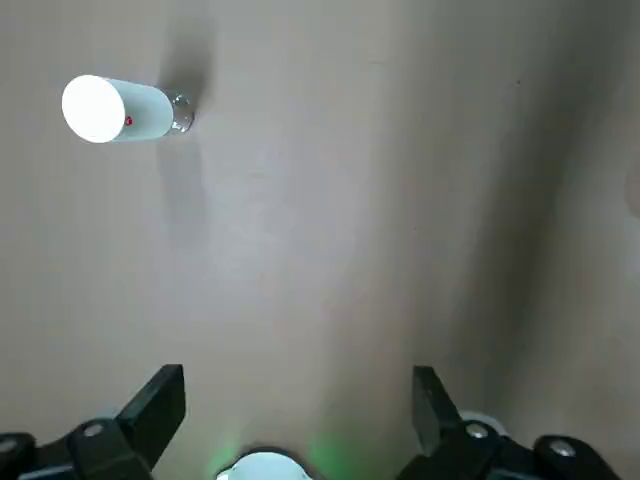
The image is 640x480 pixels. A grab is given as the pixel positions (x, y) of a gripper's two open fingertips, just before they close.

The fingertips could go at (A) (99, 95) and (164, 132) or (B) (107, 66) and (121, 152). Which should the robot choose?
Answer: B

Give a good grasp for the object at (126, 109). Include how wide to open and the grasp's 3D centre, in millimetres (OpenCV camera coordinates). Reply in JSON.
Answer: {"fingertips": [[108, 67], [116, 151]], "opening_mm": 78, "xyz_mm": [-207, -133, 380]}

